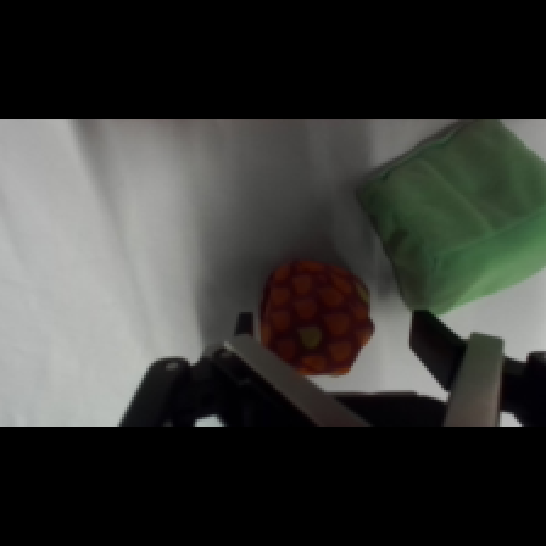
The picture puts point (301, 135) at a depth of 16.5 centimeters.
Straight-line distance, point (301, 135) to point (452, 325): 16.2 centimeters.
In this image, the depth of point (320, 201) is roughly 17.6 centimeters.
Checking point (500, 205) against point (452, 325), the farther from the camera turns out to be point (452, 325).
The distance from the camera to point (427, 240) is 15.0 centimeters.
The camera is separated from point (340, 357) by 14.5 centimeters.
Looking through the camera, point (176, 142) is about 16.4 centimeters away.
